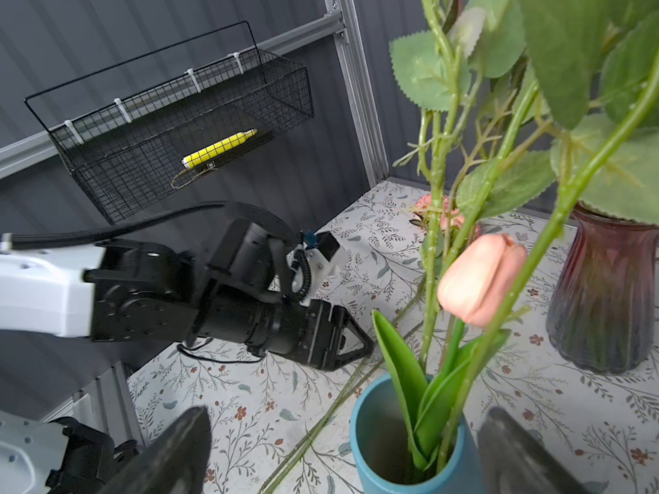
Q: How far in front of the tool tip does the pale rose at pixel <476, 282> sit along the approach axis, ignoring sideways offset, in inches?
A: about 2.9 inches
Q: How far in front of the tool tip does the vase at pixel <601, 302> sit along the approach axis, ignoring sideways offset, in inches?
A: about 8.4 inches
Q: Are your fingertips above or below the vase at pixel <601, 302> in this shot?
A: below
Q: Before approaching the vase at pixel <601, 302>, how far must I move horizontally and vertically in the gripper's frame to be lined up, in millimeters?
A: right: 255 millimeters and down: 116 millimeters
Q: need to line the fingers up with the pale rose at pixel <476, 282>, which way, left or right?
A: right
